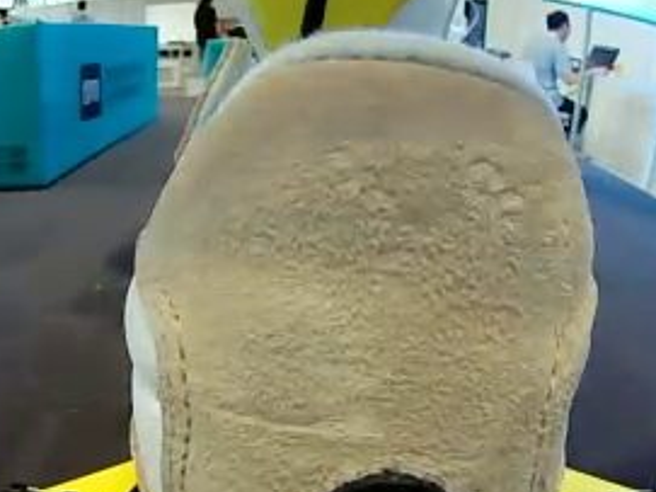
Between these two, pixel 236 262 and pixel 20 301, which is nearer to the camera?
pixel 236 262

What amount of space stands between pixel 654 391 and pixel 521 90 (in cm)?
18.4

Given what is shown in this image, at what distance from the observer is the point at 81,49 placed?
42.1 cm

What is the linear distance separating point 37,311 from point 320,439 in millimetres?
199

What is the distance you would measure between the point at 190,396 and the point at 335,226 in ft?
0.103

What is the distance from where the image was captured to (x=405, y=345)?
0.222ft

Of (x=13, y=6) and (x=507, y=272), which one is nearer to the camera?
(x=507, y=272)

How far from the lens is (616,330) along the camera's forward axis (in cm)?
23.3

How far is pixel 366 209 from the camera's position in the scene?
0.067 m

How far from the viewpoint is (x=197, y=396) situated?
69 millimetres

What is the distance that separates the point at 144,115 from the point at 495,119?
2.149 feet

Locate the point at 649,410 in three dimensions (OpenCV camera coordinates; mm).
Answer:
(132, 67, 173)

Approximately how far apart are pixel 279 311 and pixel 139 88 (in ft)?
2.063

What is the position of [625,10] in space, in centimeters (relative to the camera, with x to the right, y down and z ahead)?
(113.8, -92.6, 158.9)

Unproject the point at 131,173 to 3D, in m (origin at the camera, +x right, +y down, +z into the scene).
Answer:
(-0.178, -0.067, 0.438)

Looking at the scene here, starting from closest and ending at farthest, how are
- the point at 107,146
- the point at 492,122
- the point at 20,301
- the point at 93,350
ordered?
1. the point at 492,122
2. the point at 93,350
3. the point at 20,301
4. the point at 107,146

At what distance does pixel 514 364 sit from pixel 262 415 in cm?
3.6

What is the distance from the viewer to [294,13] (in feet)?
0.343

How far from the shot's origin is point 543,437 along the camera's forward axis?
69mm

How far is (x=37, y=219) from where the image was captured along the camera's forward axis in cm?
32.2

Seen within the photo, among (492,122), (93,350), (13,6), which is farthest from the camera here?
(13,6)

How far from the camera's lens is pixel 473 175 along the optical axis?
2.63 inches

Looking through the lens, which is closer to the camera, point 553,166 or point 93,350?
point 553,166
